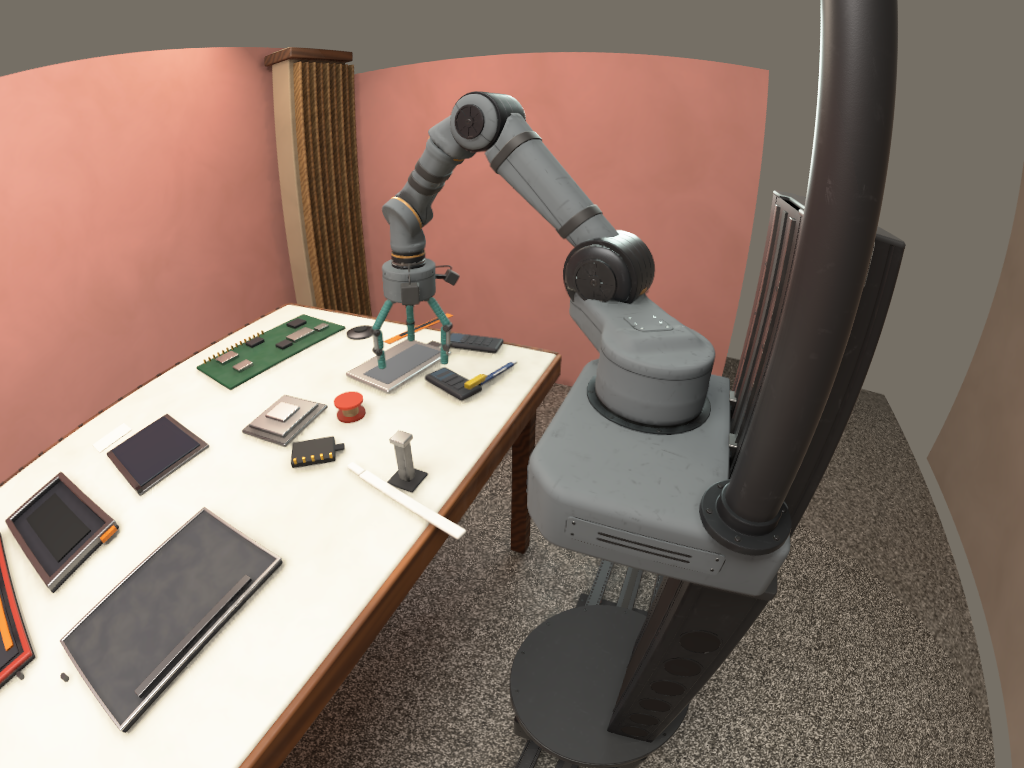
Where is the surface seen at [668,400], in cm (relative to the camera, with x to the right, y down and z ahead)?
(16.4, 1.7, 46.8)

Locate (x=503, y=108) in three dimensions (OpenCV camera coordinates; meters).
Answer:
(-0.012, -0.382, 0.568)

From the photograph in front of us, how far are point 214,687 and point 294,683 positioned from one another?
4.68 inches

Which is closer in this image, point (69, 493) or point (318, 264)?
point (69, 493)

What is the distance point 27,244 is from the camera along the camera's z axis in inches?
39.51

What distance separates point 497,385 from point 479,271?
1450mm

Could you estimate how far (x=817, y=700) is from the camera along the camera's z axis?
96.2 cm

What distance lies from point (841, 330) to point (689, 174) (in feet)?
6.004

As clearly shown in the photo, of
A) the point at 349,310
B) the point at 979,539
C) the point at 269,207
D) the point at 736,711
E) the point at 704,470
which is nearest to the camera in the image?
the point at 704,470

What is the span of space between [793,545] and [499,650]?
1.182 metres

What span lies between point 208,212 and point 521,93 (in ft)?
5.219

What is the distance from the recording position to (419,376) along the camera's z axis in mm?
1128

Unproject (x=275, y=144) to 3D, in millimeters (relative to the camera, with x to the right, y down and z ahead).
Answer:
(-1269, -1285, 2046)

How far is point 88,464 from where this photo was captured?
765 mm

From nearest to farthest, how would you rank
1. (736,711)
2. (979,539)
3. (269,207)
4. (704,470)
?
(704,470), (736,711), (979,539), (269,207)

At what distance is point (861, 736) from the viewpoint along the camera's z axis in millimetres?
815

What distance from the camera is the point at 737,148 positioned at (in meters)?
1.622

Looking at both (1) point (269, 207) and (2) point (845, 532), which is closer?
(2) point (845, 532)

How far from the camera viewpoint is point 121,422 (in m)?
0.913

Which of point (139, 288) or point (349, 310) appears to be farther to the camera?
point (349, 310)

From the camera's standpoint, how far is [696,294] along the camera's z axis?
200.9 centimetres

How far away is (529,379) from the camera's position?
1.121 m

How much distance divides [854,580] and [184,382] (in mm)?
2360
